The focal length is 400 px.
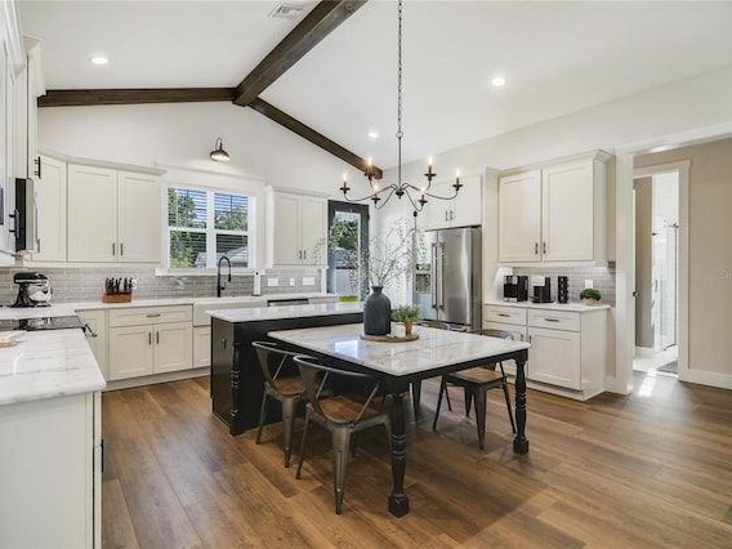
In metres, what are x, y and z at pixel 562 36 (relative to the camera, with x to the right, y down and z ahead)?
(1.65, -2.00, 3.43)

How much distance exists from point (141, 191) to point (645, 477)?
5060 mm

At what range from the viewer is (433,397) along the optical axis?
3.94 meters

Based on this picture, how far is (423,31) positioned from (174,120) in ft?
10.1

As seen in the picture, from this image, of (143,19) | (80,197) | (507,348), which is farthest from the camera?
(80,197)

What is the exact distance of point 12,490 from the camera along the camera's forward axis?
3.55 ft

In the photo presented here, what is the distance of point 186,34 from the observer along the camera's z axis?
3556 mm

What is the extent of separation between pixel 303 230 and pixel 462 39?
9.99 feet

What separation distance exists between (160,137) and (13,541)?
14.9 feet

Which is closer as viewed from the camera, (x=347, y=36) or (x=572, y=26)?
(x=572, y=26)

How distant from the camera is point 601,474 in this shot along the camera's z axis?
2506 millimetres

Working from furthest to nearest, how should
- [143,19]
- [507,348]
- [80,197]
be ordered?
1. [80,197]
2. [143,19]
3. [507,348]

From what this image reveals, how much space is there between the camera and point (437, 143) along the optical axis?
5579mm

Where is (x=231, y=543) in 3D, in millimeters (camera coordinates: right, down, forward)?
(-622, 1236, 1828)

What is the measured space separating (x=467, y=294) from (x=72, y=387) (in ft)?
13.5

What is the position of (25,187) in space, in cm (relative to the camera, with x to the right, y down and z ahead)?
(-166, -42, 190)

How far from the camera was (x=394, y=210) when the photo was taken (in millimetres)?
6525

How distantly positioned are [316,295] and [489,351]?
11.4 feet

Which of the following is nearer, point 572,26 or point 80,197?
point 572,26

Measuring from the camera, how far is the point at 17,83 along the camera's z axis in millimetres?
2140

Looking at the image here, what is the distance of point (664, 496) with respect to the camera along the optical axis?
227cm

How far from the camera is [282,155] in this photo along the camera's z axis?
226 inches

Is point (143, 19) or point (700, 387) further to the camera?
point (700, 387)
